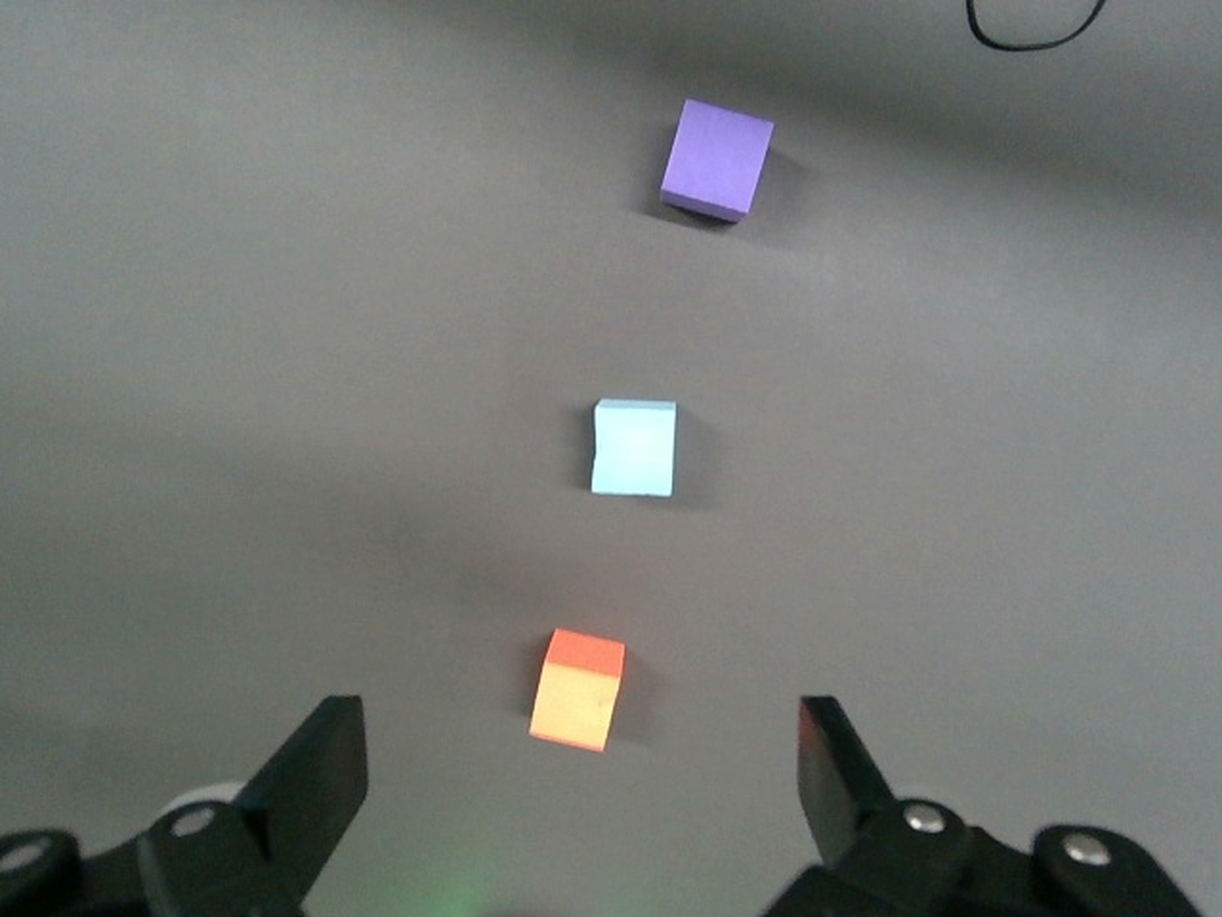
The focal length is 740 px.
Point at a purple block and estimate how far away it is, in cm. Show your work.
Location: (718, 151)
Opposite edges: (673, 150), (758, 173)
Span in pixels = √((758 - 673)² + (173 - 150)²) = 88 px
Actual span ≈ 5.9 cm
Distance from the camera = focal length · actual span / span in pixels = 740 · 5.9 / 88 = 49.6 cm
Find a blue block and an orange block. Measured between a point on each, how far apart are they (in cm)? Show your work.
Blue block: pixel (634, 430), depth ≈ 52.8 cm
Orange block: pixel (583, 667), depth ≈ 57.4 cm
Offset in the image plane ≈ 18.6 cm
Depth offset = 57.4 - 52.8 = 4.6 cm
Distance = √(offset in the image plane² + depth offset²) = √(18.6² + 4.6²) = 19.2 cm
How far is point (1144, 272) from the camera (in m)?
0.546
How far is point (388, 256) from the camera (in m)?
0.576
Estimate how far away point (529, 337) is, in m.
0.582
